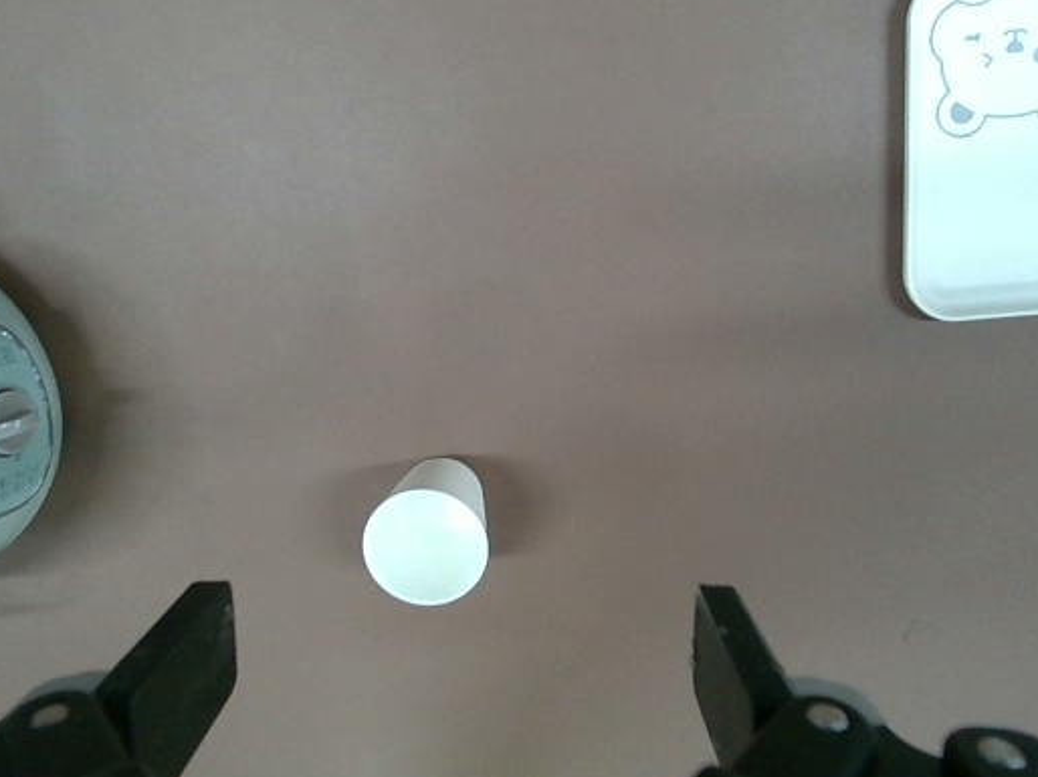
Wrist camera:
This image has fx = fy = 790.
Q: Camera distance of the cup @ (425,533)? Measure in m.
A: Maybe 0.472 m.
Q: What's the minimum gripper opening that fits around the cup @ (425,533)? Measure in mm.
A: 75 mm wide.
